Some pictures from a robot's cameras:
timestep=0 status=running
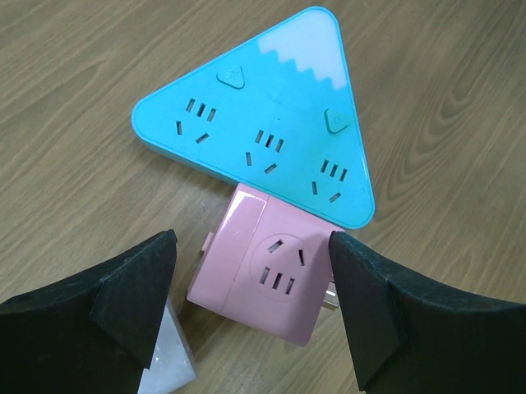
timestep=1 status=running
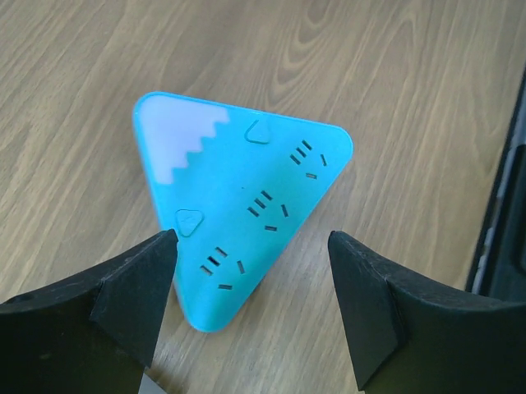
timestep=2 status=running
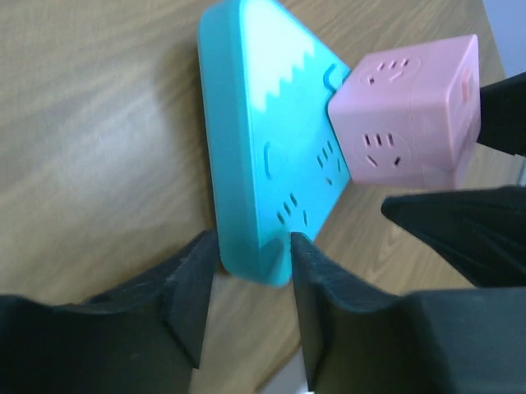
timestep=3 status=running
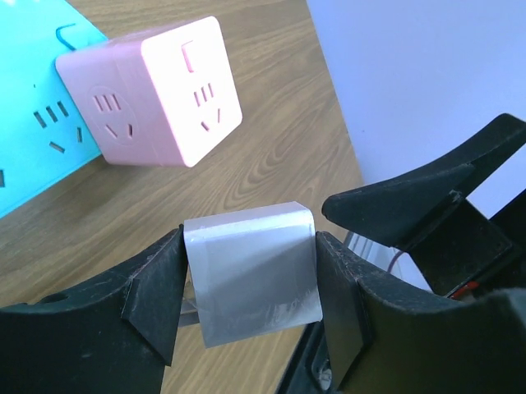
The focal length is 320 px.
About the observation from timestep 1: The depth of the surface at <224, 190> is 18 cm.
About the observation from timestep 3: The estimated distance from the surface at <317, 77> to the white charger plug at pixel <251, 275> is 44 cm.
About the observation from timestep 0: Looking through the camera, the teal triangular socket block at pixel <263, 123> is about 18 cm away.
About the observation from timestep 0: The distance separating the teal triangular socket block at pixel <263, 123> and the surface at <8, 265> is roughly 16 cm.
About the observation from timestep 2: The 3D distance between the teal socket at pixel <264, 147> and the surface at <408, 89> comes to 7 cm.
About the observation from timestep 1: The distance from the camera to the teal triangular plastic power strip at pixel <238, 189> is 18 cm.
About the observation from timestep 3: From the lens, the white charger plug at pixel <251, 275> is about 14 cm away.
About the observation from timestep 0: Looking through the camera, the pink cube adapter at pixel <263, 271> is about 14 cm away.
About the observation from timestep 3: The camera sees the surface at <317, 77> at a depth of 50 cm.
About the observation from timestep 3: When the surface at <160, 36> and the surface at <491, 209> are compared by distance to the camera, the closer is the surface at <160, 36>.
